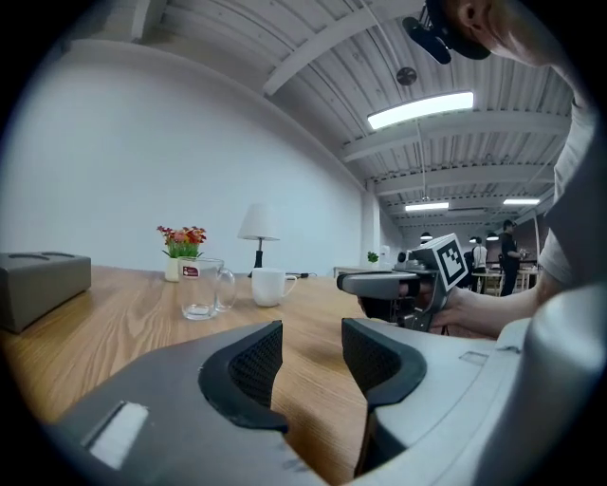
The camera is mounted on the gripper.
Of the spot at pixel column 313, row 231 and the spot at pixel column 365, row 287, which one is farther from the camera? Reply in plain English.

The spot at pixel column 313, row 231 is further away.

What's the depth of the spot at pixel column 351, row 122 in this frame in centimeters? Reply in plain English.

It's about 180 centimeters away.

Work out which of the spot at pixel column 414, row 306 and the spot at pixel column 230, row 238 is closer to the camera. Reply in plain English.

The spot at pixel column 414, row 306, it seems.

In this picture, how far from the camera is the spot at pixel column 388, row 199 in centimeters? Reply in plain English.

Looks like 408 centimeters.

